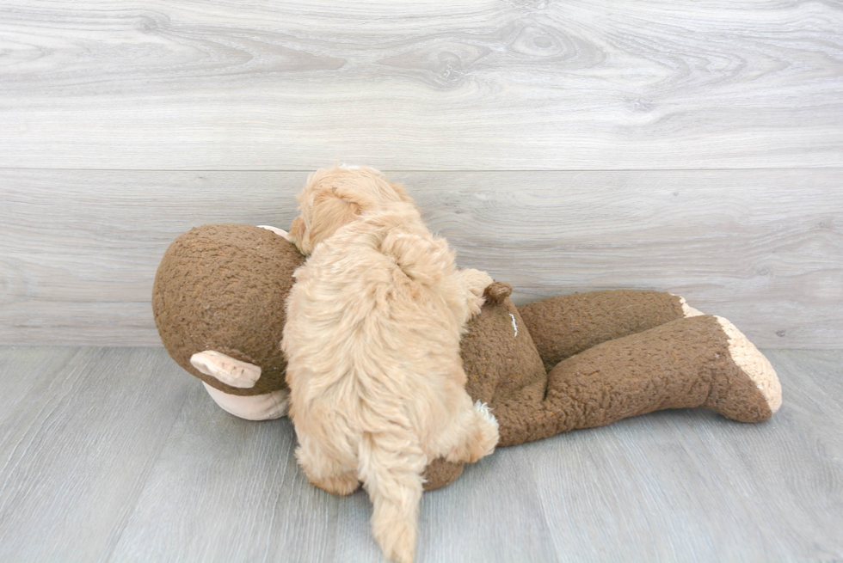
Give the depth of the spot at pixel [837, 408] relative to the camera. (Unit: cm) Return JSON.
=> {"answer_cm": 58.2}
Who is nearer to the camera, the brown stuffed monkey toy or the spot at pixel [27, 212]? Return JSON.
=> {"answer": "brown stuffed monkey toy"}
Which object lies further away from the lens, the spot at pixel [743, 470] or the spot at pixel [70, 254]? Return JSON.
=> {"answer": "spot at pixel [70, 254]"}
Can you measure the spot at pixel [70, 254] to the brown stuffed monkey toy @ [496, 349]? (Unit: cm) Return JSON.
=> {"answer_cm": 41.1}
